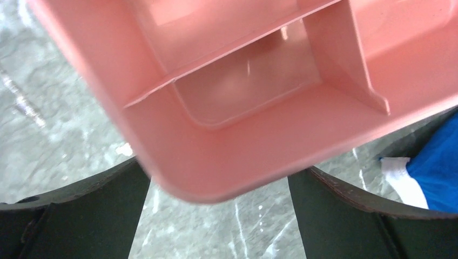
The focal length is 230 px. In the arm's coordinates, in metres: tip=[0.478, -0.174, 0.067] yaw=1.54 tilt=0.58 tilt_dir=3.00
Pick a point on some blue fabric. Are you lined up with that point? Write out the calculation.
Blue fabric: at (433, 167)
Going straight down, the gripper lands at: (218, 158)
Gap right in the image ~ 0.171 m
Gap up in the image ~ -0.020 m
Image right, in the arm's axes = (cos(yaw), sin(yaw)) = (cos(1.54), sin(1.54)) = (0.031, 1.000)
Image up, in the arm's axes = (-sin(yaw), cos(yaw)) = (-1.000, 0.031)
Move = gap right * image right + gap up * image up = 0.171 * (0.031, 1.000) + (-0.020) * (-1.000, 0.031) = (0.025, 0.170) m
New position = tip + move = (0.478, -0.174) + (0.025, 0.170) = (0.503, -0.004) m
Distance to move = sqrt(0.025**2 + 0.170**2) = 0.172 m
Lined up (within 0.02 m)? 0.172 >= 0.02, so no
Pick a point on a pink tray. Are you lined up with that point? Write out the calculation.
Pink tray: at (245, 86)
Going straight down, the gripper lands at: (218, 158)
Gap right in the image ~ 0.022 m
Gap up in the image ~ 0.040 m
Image right, in the arm's axes = (cos(yaw), sin(yaw)) = (cos(1.54), sin(1.54)) = (0.031, 1.000)
Image up, in the arm's axes = (-sin(yaw), cos(yaw)) = (-1.000, 0.031)
Move = gap right * image right + gap up * image up = 0.022 * (0.031, 1.000) + 0.040 * (-1.000, 0.031) = (-0.039, 0.023) m
New position = tip + move = (0.478, -0.174) + (-0.039, 0.023) = (0.439, -0.151) m
Distance to move = sqrt((-0.039)**2 + 0.023**2) = 0.045 m
Lined up (within 0.02 m)? 0.045 >= 0.02, so no
